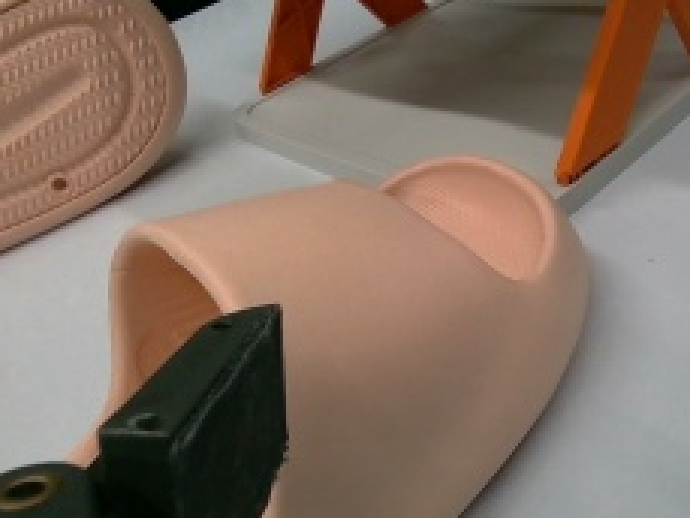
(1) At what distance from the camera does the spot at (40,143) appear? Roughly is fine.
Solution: The depth is 357 mm.
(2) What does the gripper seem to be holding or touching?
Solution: The strap of a peach-coloured slipper
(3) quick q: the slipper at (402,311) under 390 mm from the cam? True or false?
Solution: True
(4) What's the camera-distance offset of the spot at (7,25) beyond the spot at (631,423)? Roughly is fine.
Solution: 158 mm.
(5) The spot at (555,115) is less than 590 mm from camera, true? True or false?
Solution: True
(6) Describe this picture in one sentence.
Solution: A dark gripper finger is at the opening of a peach-coloured slide slipper on a white surface, with another slipper showing its sole and a grey and orange rack behind.
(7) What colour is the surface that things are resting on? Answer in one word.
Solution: White
